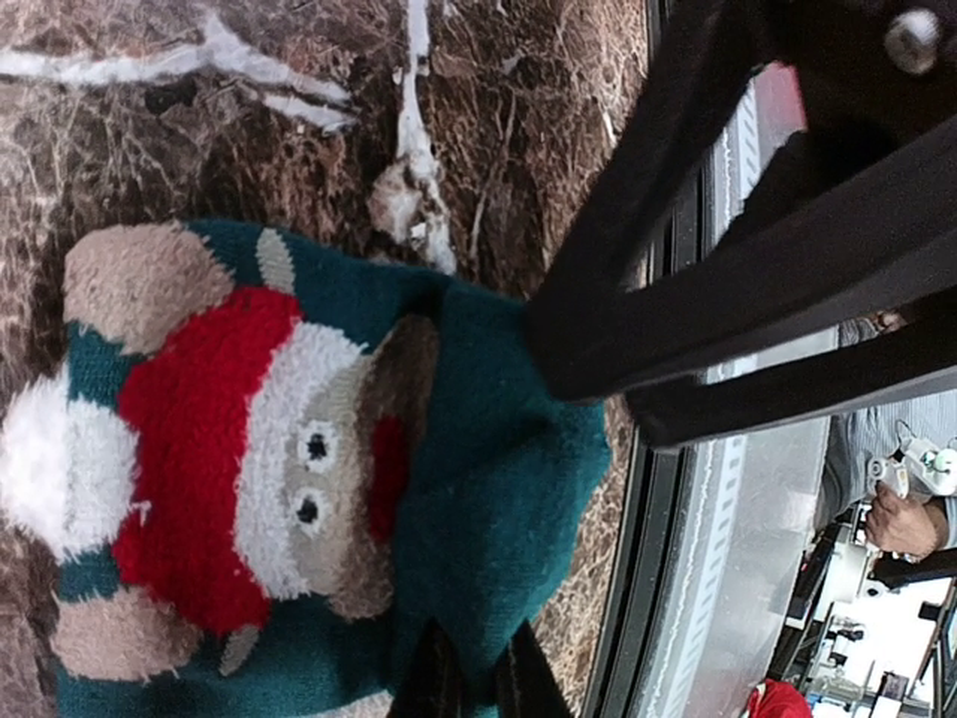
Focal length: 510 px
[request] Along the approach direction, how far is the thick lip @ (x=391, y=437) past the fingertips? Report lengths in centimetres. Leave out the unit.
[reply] 1.2
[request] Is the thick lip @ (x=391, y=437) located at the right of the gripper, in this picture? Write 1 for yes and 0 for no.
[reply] 0
